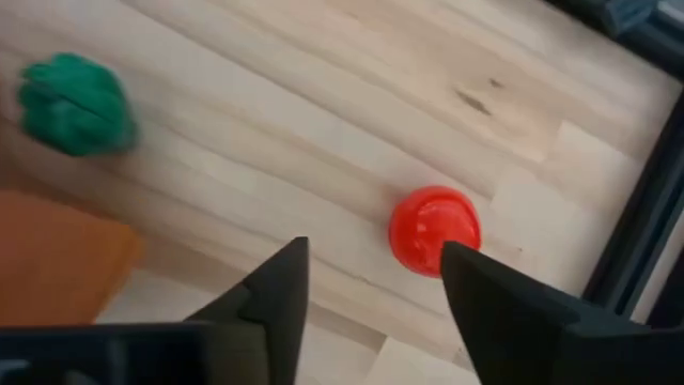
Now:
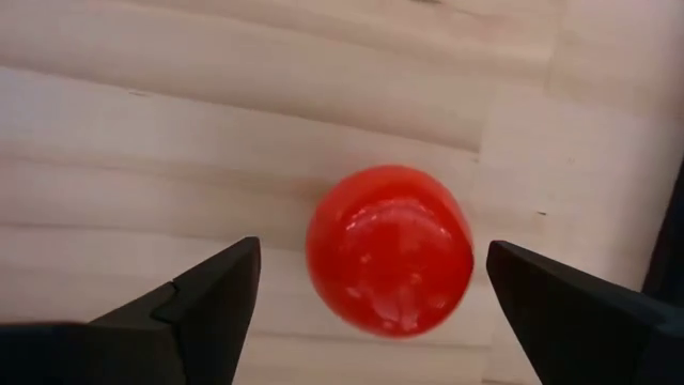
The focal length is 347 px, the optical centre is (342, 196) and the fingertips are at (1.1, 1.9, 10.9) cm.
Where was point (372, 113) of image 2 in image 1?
[436, 158]
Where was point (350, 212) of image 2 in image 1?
[421, 205]
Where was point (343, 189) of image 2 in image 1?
[418, 192]
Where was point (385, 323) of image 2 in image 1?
[427, 263]
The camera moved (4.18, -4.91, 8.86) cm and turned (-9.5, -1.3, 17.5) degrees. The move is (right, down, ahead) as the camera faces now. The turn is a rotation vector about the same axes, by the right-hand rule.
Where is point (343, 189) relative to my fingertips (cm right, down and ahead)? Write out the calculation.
Match in image 1: (418, 192)
Lens distortion: small
Without the rotation = (418, 192) rotated by (9.5, 1.3, -17.5) degrees = (414, 110)
Parallax in y = 110 - 189 = -79 px
Pixels from centre = 110 - 196 = -86 px
Depth = (focal length * move down - pixels from centre * move ahead) / parallax = (347 * (-4.91) - (-86) * 8.86) / (-79) = (-1703.77 - (-761.96)) / (-79) = -941.81 / (-79) = 11.9 cm
Right of the camera = (x - centre x) * depth / focal length = (343 - 342) * 11.9 / 347 = 0.0 cm
Down from the camera = (y - centre y) * depth / focal length = (189 - 196) * 11.9 / 347 = -0.2 cm
Offset = (right, down, depth) - fingertips = (0.0, -0.2, 11.9) - (1.1, 1.9, 10.9) = (-1.1, -2.1, 1.0) cm
Between the fingers? no
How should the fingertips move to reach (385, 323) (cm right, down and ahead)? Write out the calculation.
Match in image 1: (427, 263)
Lens distortion: small
Without the rotation = (427, 263) rotated by (9.5, 1.3, -17.5) degrees = (442, 176)
Parallax in y = 176 - 323 = -147 px
Pixels from centre = 176 - 196 = -20 px
Depth = (focal length * move down - pixels from centre * move ahead) / parallax = (347 * (-4.91) - (-20) * 8.86) / (-147) = (-1703.77 - (-177.2)) / (-147) = -1526.57 / (-147) = 10.4 cm
Right of the camera = (x - centre x) * depth / focal length = (385 - 342) * 10.4 / 347 = 1.3 cm
Down from the camera = (y - centre y) * depth / focal length = (323 - 196) * 10.4 / 347 = 3.8 cm
Offset = (right, down, depth) - fingertips = (1.3, 3.8, 10.4) - (1.1, 1.9, 10.9) = (0.2, 1.9, -0.5) cm
Between the fingers? maybe
